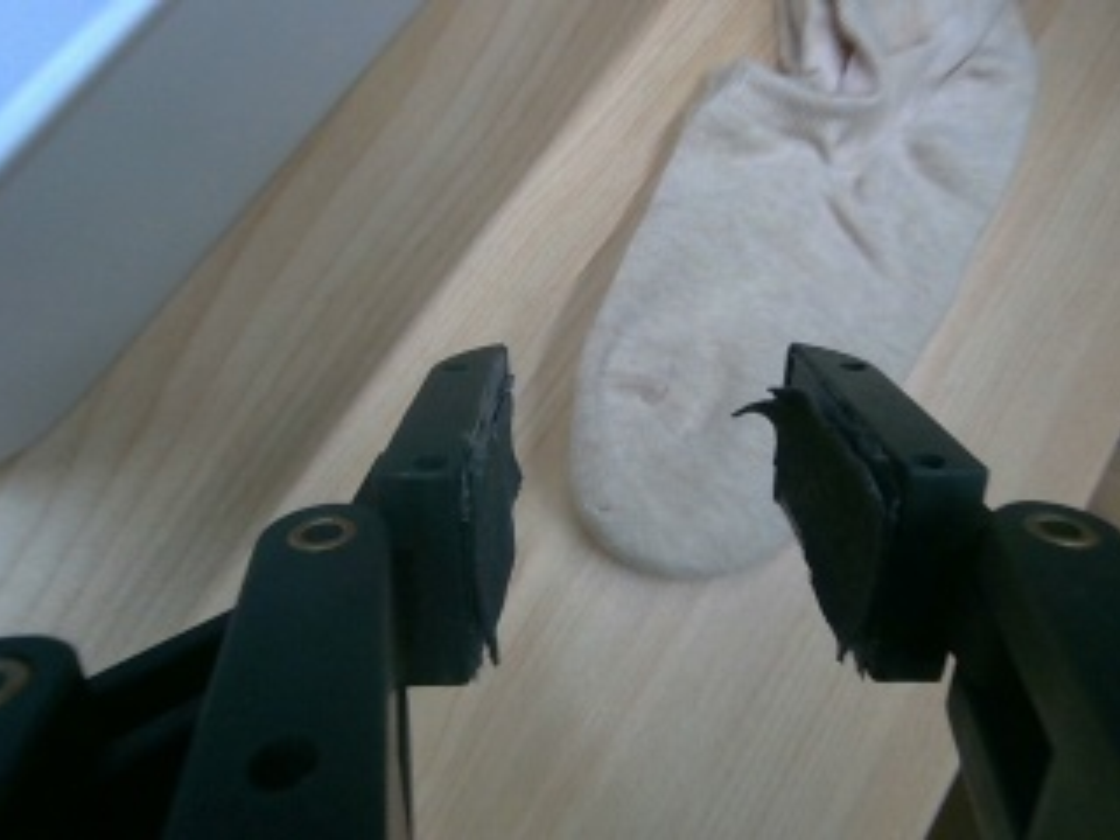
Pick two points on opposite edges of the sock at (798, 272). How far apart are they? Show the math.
True size ≈ 8.3 cm
Edge pixels: (653, 202), (930, 336)
Apparent size = √((930 − 653)² + (336 − 202)²) = 308 px
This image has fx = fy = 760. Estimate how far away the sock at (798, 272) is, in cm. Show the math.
Depth = focal length × true size ÷ apparent size = 760 × 8.3 ÷ 308 = 20.5 cm
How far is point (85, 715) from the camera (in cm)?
6.0
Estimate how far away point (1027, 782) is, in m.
0.07
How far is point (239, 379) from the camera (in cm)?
16.5
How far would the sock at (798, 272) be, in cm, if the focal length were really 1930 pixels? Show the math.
Depth = focal length × true size ÷ apparent size = 1930 × 8.3 ÷ 308 = 52.0 cm
